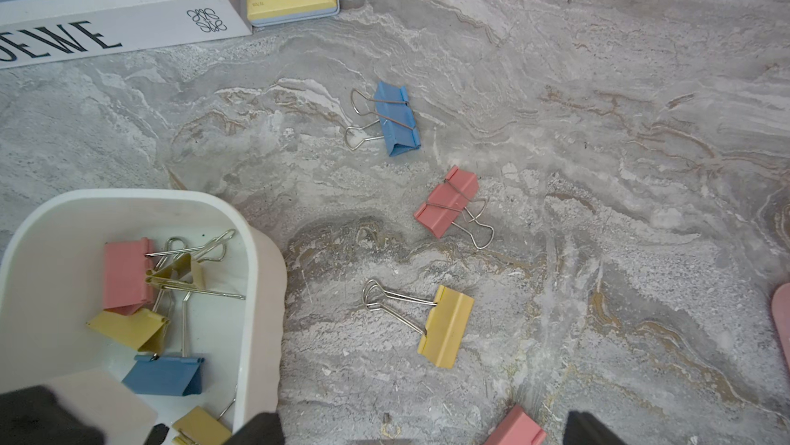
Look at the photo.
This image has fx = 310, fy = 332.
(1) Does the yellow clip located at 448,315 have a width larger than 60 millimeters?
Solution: Nope.
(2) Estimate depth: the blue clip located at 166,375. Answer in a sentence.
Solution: Its depth is about 232 millimeters.
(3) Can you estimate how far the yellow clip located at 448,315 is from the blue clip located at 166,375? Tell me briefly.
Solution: 214 millimeters or so.
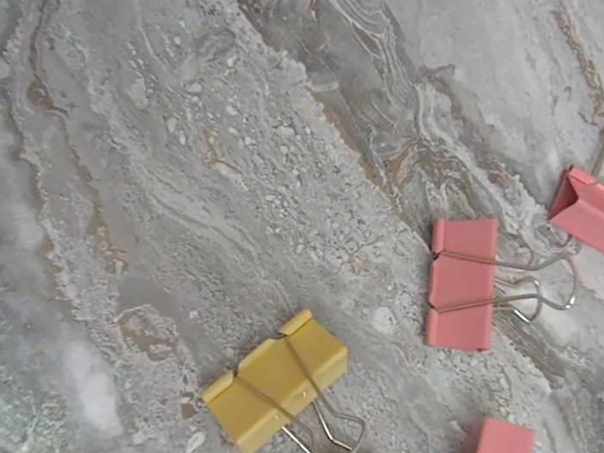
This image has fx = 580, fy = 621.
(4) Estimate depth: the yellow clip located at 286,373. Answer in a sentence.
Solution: Its depth is about 209 millimeters.
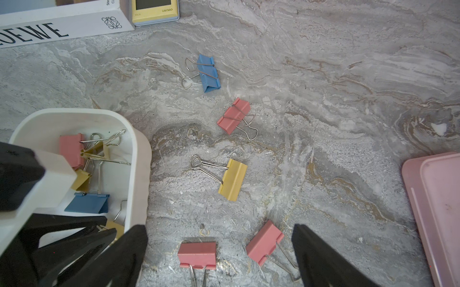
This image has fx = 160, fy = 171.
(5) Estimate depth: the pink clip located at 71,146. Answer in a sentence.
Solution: Its depth is about 235 millimeters.
